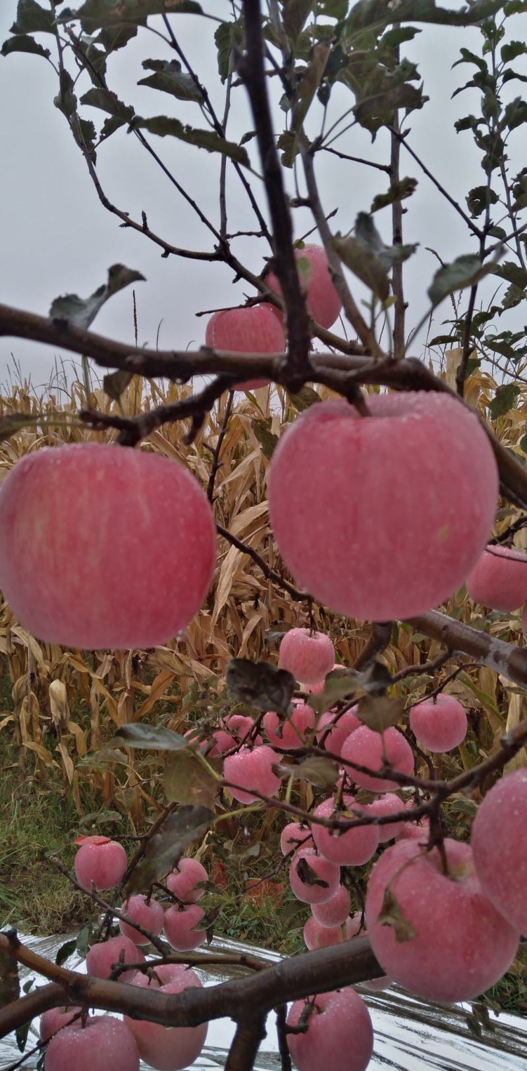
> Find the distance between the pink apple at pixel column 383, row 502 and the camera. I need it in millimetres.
389
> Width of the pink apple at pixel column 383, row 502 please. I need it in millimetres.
94
